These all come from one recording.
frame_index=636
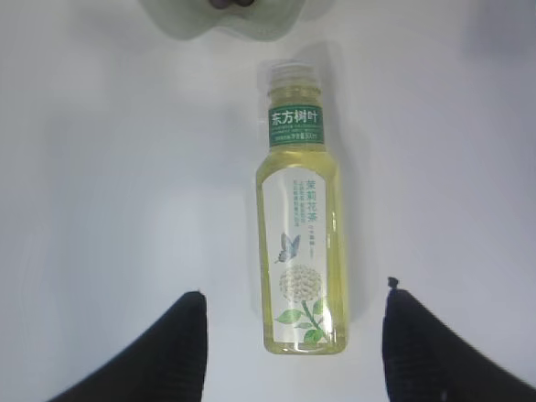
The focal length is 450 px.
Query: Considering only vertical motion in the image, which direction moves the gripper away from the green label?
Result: down
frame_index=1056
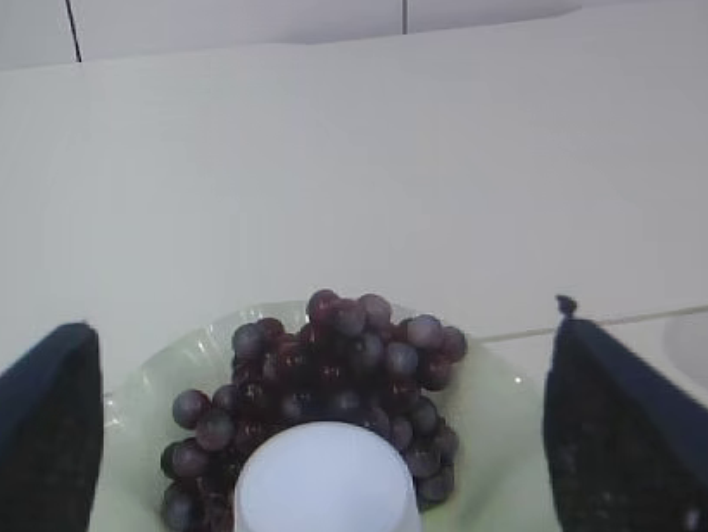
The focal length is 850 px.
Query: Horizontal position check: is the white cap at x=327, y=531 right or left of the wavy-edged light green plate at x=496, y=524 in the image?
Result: left
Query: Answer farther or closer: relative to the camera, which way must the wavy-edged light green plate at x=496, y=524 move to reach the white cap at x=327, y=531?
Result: closer
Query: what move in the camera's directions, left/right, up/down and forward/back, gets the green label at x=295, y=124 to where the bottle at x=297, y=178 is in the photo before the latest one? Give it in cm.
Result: 0.1 cm to the right, then 3.9 cm down, then 1.1 cm back
